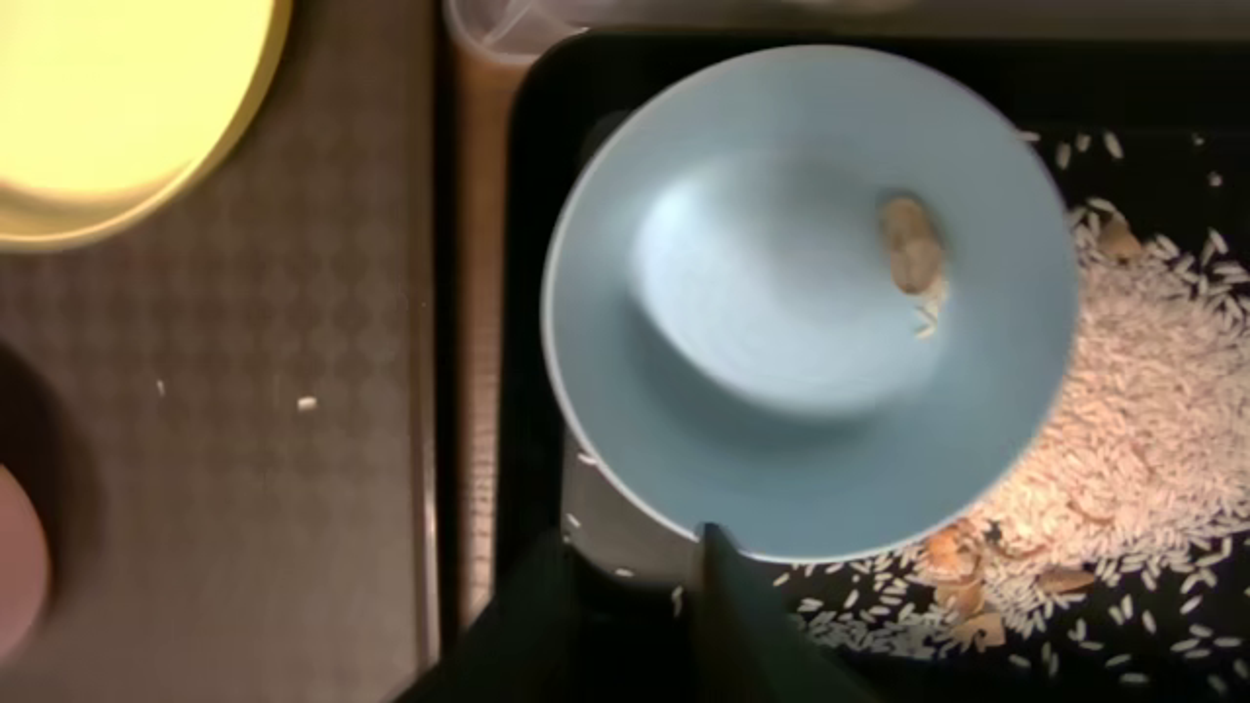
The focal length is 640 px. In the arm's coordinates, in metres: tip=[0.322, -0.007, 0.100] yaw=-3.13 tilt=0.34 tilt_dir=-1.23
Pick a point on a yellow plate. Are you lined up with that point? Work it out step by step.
Yellow plate: at (137, 77)
Going straight down, the gripper lands at: (654, 442)
Gap right in the image ≈ -0.169 m
Gap up in the image ≈ 0.109 m
Image right, in the arm's axes = (cos(yaw), sin(yaw)) = (cos(-3.13), sin(-3.13)) = (-1.000, -0.012)
Image up, in the arm's axes = (-sin(yaw), cos(yaw)) = (0.012, -1.000)
Move = gap right × image right + gap up × image up = -0.169 × (-1.000, -0.012) + 0.109 × (0.012, -1.000) = (0.170, -0.107) m
New position = tip + move = (0.322, -0.007) + (0.170, -0.107) = (0.492, -0.114) m
Distance to move = √(0.170² + (-0.107)²) = 0.201 m
Lined up (within 0.02 m)? 0.201 ≥ 0.02, so no
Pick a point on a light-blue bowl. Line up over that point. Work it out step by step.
Light-blue bowl: at (788, 422)
Going straight down, the gripper lands at: (654, 442)
Gap right in the image ≈ 0.039 m
Gap up in the image ≈ 0.002 m
Image right, in the arm's axes = (cos(yaw), sin(yaw)) = (cos(-3.13), sin(-3.13)) = (-1.000, -0.012)
Image up, in the arm's axes = (-sin(yaw), cos(yaw)) = (0.012, -1.000)
Move = gap right × image right + gap up × image up = 0.039 × (-1.000, -0.012) + 0.002 × (0.012, -1.000) = (-0.039, -0.002) m
New position = tip + move = (0.322, -0.007) + (-0.039, -0.002) = (0.283, -0.009) m
Distance to move = √((-0.039)² + (-0.002)²) = 0.039 m
Already lined up (within 0.02 m)? 0.039 ≥ 0.02, so no
